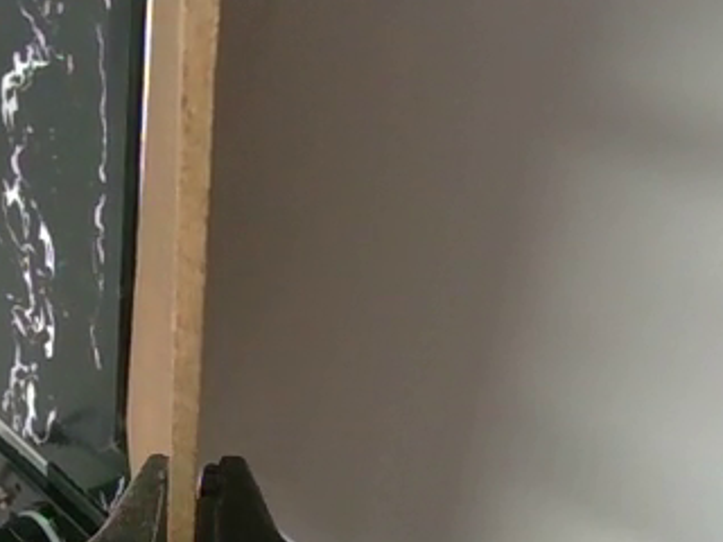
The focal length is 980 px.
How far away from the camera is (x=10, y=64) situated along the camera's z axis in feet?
1.54

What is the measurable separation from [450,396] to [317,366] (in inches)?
2.40

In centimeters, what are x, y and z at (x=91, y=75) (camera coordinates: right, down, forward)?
(-11.7, -8.4, 42.0)

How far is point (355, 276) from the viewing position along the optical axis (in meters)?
0.33

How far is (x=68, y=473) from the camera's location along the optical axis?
0.53 m

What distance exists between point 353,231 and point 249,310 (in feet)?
0.23

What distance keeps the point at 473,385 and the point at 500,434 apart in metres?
0.02

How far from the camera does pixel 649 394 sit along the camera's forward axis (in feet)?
0.86

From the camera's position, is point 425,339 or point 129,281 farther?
point 129,281

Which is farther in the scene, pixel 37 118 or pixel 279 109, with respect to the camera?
pixel 37 118

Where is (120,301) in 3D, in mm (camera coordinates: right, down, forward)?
(-112, 14, 444)

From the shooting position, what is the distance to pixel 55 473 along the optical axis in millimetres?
550

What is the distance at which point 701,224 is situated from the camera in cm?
24.3

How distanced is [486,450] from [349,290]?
0.07 meters

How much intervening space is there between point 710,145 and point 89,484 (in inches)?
15.21

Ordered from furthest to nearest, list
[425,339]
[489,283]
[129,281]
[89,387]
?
[89,387]
[129,281]
[425,339]
[489,283]

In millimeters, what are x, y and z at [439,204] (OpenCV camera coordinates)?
(22, -19, 297)

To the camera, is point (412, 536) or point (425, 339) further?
point (412, 536)

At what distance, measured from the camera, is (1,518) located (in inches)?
23.42

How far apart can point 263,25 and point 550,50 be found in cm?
11.1

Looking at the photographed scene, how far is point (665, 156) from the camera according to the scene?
24.5cm

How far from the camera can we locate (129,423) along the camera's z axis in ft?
1.50

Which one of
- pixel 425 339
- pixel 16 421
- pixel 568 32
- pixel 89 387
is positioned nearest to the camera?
pixel 568 32
